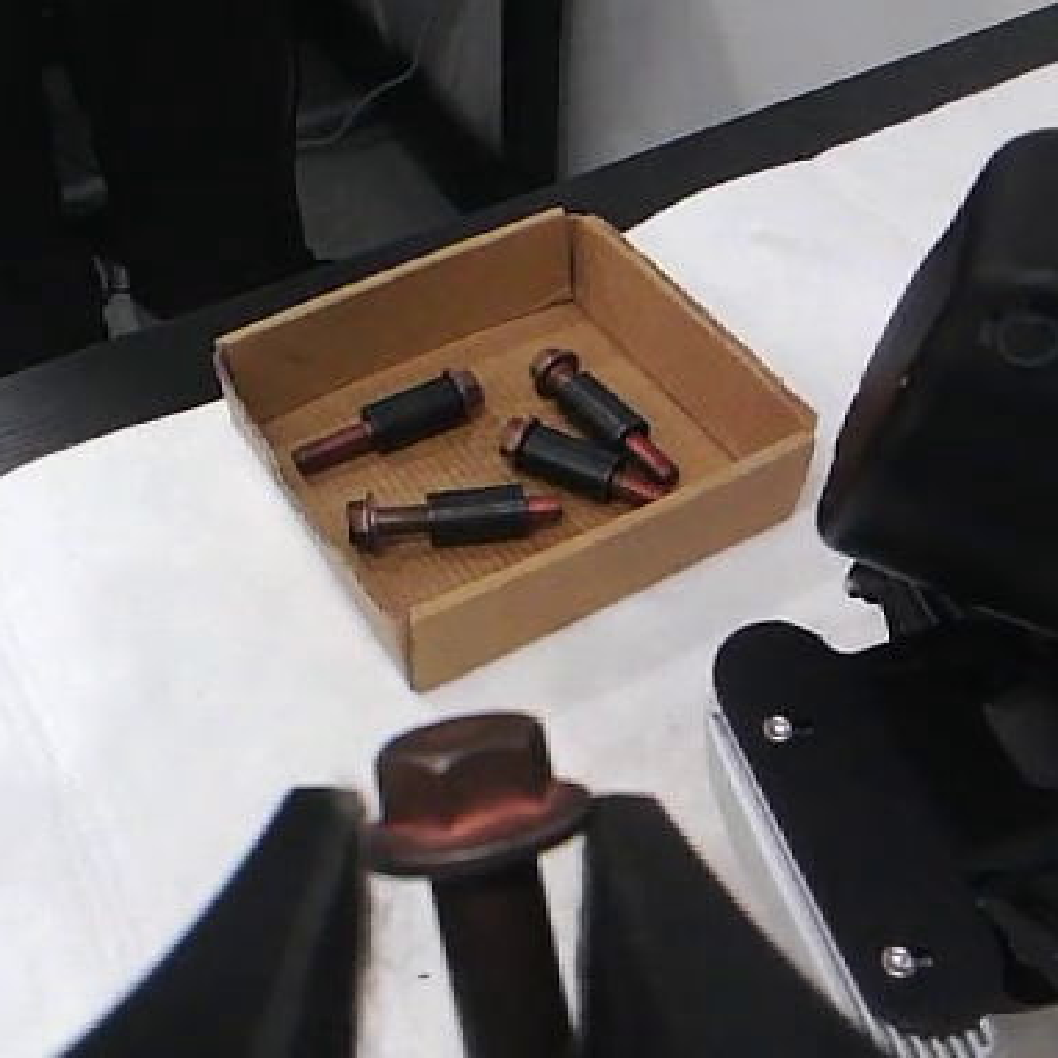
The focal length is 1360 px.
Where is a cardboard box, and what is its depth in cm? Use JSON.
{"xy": [594, 585], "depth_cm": 43.4}
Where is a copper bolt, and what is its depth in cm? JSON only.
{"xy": [461, 799], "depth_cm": 11.8}
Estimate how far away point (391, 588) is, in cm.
45.9
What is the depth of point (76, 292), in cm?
102.2
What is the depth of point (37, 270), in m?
0.97
